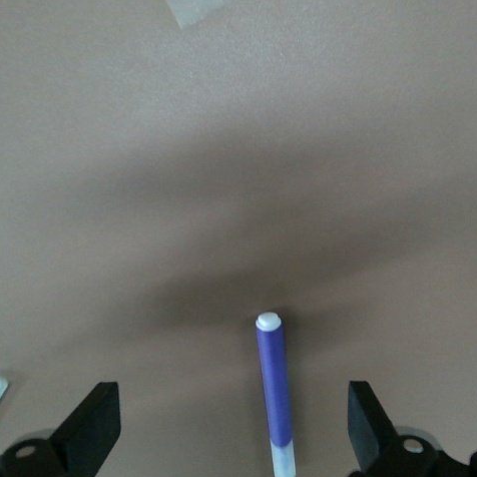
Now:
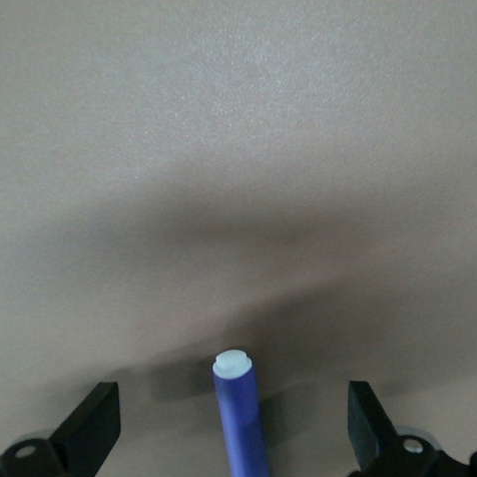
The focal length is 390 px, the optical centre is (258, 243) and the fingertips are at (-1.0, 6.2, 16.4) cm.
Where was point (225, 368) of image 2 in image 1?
[264, 325]
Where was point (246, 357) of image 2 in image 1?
[277, 317]
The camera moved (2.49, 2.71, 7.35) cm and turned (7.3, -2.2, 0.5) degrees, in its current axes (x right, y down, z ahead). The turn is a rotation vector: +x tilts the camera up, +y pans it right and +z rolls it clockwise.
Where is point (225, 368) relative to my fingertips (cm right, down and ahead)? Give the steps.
In image 1: (264, 325)
Lens distortion: small
Corrected for the turn = (264, 325) rotated by (-7.3, 2.2, -0.5) degrees = (280, 379)
Shift in x = 280 − 225 = 55 px
Pixels from centre = 280 − 258 = 22 px
Depth = (focal length × move right − pixels from centre × move ahead) / shift = (390 × 2.49 − 22 × 7.35) / 55 = (971.1 − 161.7) / 55 = 809.4 / 55 = 14.7 cm
Right of the camera = (x − centre x) × depth / focal length = (225 − 258) × 14.7 / 390 = -1.2 cm
Down from the camera = (y − centre y) × depth / focal length = (368 − 243) × 14.7 / 390 = 4.7 cm
From the fingertips = (right, down, depth) − fingertips = (-1.2, 4.7, 14.7) − (-1.0, 6.2, 16.4) = (-0.2, -1.5, -1.7) cm
Between the fingers? maybe
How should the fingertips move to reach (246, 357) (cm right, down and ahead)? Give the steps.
In image 1: (277, 317)
Lens distortion: small
Corrected for the turn = (277, 317) rotated by (-7.3, 2.2, -0.5) degrees = (294, 370)
Shift in x = 294 − 246 = 48 px
Pixels from centre = 294 − 258 = 36 px
Depth = (focal length × move right − pixels from centre × move ahead) / shift = (390 × 2.49 − 36 × 7.35) / 48 = (971.1 − 264.6) / 48 = 706.5 / 48 = 14.7 cm
Right of the camera = (x − centre x) × depth / focal length = (246 − 258) × 14.7 / 390 = -0.5 cm
Down from the camera = (y − centre y) × depth / focal length = (357 − 243) × 14.7 / 390 = 4.3 cm
From the fingertips = (right, down, depth) − fingertips = (-0.5, 4.3, 14.7) − (-1.0, 6.2, 16.4) = (0.5, -1.9, -1.7) cm
Between the fingers? no
